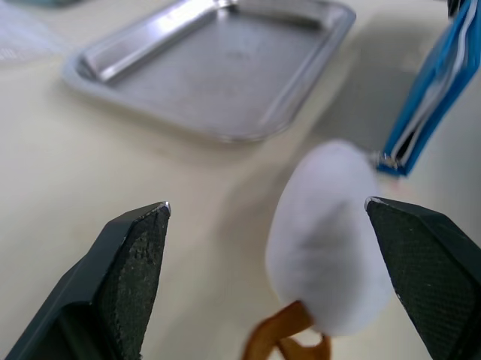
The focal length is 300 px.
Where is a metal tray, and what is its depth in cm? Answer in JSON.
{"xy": [226, 70], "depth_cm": 30.8}
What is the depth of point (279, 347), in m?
0.099
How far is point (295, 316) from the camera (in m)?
0.099
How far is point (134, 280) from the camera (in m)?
0.070
